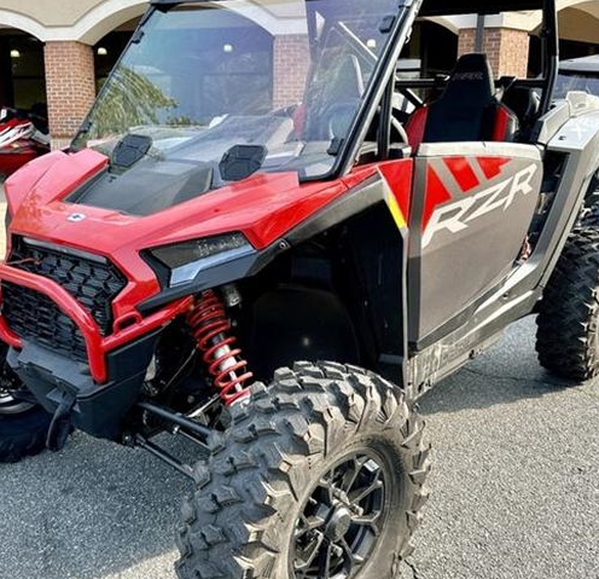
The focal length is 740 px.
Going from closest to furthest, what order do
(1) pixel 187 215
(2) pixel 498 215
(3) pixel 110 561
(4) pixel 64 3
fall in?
(1) pixel 187 215 < (3) pixel 110 561 < (2) pixel 498 215 < (4) pixel 64 3

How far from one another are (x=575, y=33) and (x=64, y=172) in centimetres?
1733

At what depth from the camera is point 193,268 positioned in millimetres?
2176

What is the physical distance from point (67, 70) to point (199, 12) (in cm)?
1131

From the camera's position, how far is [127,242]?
2186 mm

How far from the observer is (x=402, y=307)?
2670mm

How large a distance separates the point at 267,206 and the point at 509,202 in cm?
144

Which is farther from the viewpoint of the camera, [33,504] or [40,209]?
[33,504]

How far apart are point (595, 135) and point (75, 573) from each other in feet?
10.5

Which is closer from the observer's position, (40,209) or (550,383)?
(40,209)

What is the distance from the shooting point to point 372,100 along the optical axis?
95.2 inches

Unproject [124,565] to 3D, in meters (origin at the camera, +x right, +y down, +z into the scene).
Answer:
(-0.63, 0.99, 2.60)

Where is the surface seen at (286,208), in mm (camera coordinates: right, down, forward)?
(-39, -241, 2202)

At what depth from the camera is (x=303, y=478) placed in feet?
6.63

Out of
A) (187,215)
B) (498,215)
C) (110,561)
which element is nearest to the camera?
(187,215)

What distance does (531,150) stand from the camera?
3.37m

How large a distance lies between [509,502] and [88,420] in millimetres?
1788

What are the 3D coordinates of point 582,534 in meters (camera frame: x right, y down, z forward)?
(1.09, 0.94, 2.86)

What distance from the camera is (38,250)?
2.47 metres

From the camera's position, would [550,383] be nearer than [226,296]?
No

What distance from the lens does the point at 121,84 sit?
3063mm

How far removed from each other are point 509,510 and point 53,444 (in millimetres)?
1812

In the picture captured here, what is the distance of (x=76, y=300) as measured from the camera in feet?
7.58
